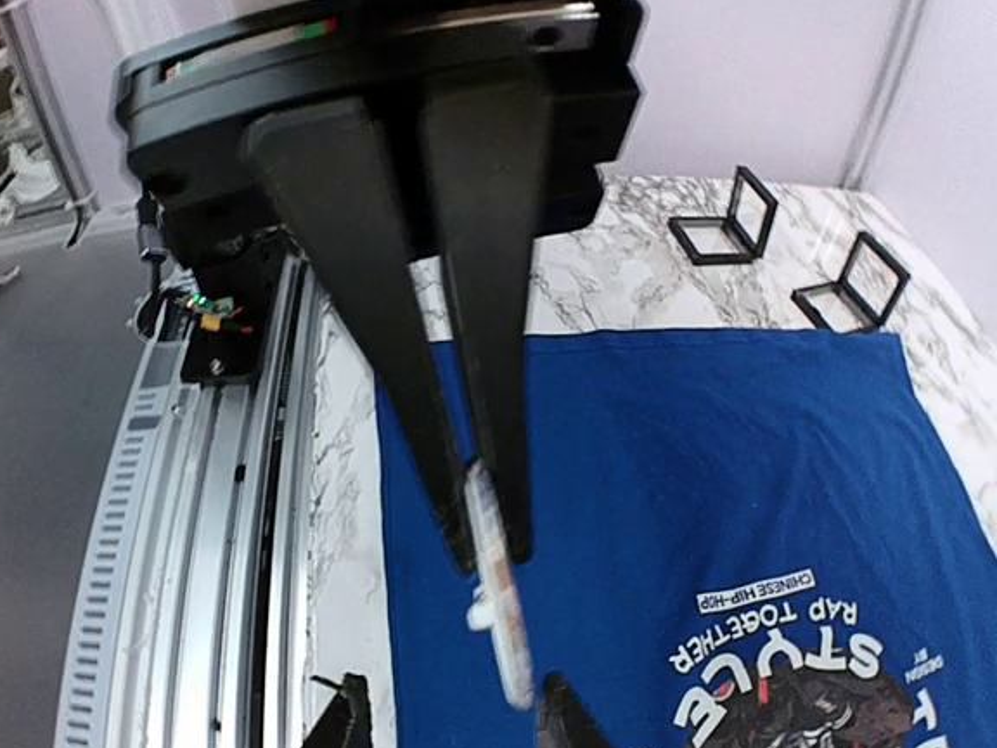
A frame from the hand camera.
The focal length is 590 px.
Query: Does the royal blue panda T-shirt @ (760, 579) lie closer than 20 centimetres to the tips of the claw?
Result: no
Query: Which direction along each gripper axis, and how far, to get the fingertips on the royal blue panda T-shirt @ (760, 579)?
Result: right: 19.7 centimetres; down: 15.2 centimetres; forward: 18.2 centimetres
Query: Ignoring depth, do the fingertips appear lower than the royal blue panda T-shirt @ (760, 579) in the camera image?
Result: yes
